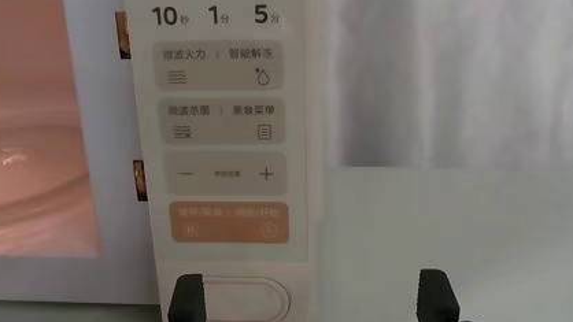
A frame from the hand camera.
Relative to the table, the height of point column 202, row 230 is 0.082 m.
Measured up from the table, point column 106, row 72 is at 0.163 m.
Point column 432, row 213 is 0.000 m above the table.
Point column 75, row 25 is 0.186 m above the table.
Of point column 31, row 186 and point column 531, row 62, point column 31, row 186 is lower.
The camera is 0.229 m above the table.
